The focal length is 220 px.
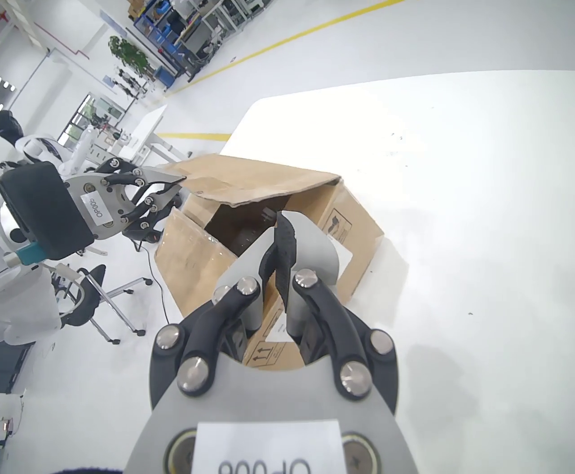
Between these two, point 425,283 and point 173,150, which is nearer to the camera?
point 425,283

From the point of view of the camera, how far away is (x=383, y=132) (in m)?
0.41

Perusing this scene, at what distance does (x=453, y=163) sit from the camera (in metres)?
0.31

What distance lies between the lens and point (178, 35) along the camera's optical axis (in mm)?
4640

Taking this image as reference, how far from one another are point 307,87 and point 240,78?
1578 millimetres

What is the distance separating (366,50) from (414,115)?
1655mm

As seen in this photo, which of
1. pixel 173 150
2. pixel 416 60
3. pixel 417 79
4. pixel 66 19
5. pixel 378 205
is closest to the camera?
pixel 378 205

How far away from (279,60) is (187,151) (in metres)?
1.60

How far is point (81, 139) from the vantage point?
157.2 centimetres

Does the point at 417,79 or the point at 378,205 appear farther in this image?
the point at 417,79

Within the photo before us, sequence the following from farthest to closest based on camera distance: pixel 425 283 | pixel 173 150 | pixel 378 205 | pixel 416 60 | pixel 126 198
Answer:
pixel 173 150 > pixel 416 60 > pixel 378 205 > pixel 425 283 > pixel 126 198

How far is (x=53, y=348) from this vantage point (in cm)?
290.2

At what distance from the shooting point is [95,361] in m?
1.99

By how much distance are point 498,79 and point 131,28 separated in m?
7.35

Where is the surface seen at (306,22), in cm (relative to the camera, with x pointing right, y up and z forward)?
(33.9, 242.6, 237.3)

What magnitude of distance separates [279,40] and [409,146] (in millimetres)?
3203

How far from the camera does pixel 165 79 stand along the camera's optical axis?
17.843ft

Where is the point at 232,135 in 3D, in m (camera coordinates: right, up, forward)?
(-0.175, 0.360, 0.828)

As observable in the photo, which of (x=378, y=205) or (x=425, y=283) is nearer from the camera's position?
(x=425, y=283)

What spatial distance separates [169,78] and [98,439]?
23.095ft

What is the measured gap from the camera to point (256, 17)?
12.372 feet

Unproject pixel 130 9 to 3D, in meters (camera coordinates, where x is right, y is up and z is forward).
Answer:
(-3.384, 5.113, 4.478)

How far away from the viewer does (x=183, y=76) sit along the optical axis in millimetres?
5333
